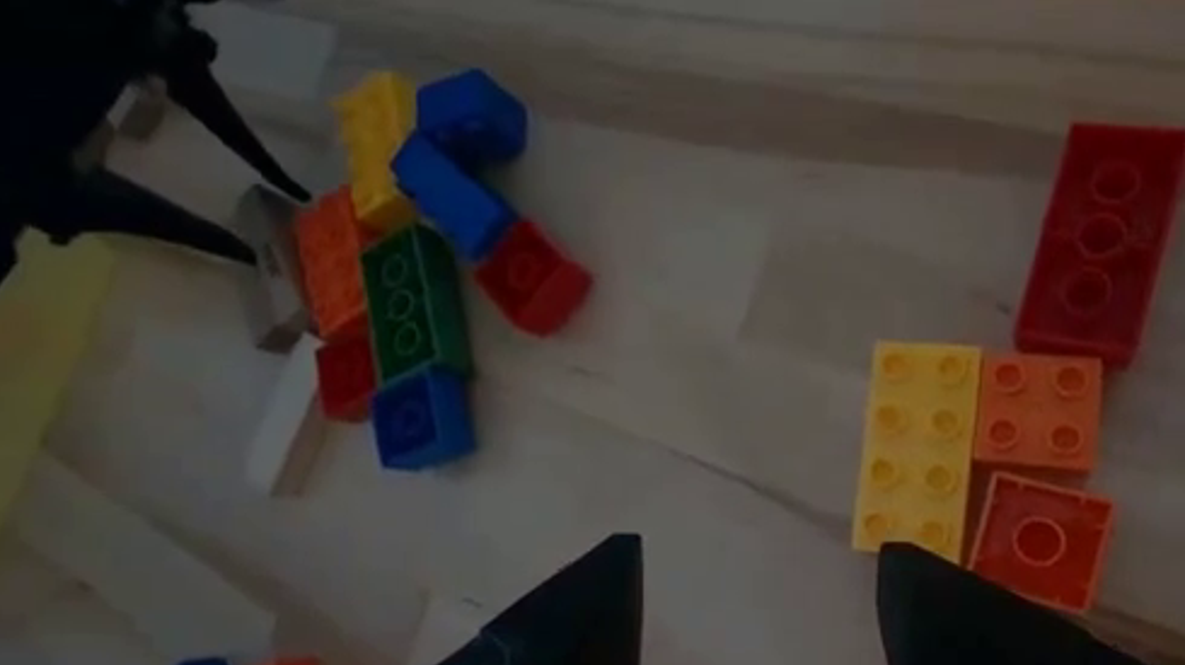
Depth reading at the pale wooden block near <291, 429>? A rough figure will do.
About 14 in
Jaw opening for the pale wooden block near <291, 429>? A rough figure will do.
About 1 in
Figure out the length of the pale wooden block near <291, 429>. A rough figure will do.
About 2 in
